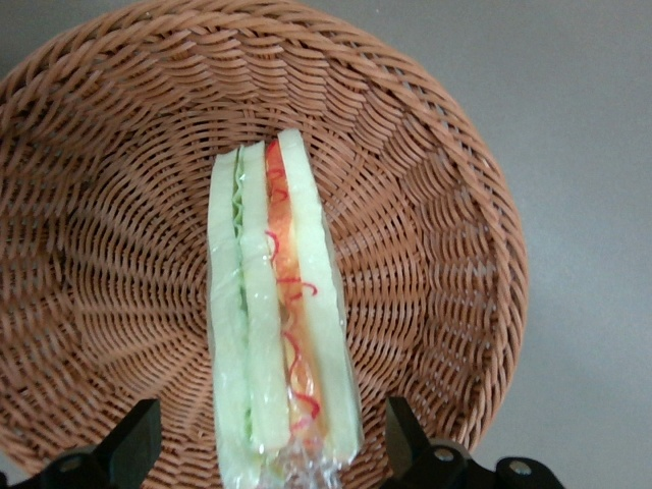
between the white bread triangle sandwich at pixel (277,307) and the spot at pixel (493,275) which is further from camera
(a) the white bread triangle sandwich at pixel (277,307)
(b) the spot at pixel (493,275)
(b)
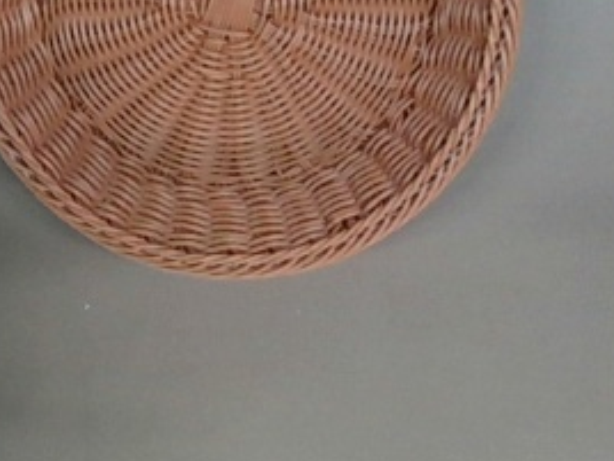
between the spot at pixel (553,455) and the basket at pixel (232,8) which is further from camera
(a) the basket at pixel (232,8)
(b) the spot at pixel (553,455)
(b)
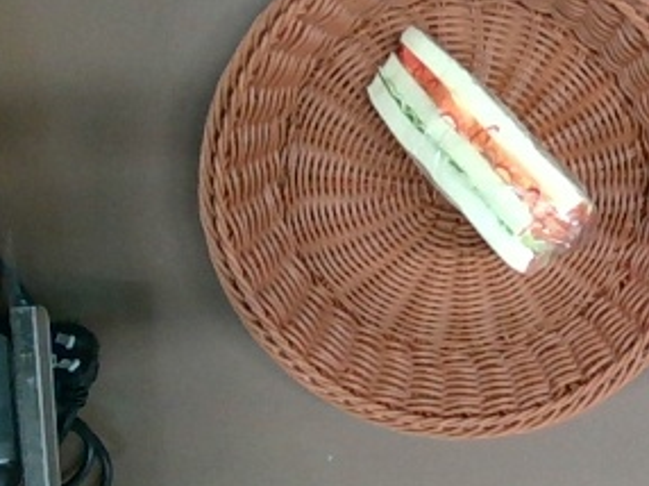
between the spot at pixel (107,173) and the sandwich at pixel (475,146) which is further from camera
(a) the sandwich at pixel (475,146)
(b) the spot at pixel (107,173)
(b)
